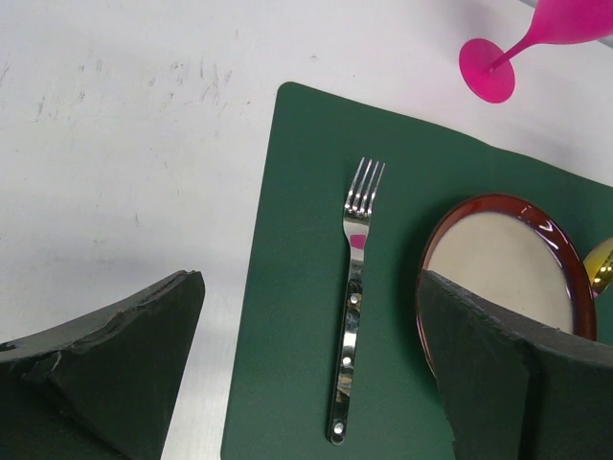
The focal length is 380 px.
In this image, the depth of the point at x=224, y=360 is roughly 0.255 m.
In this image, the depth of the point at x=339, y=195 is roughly 0.308 m.
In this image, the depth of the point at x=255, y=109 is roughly 0.298 m.
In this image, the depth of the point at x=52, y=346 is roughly 0.073 m.
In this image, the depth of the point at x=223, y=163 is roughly 0.280 m.
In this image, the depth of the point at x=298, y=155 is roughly 0.302 m.
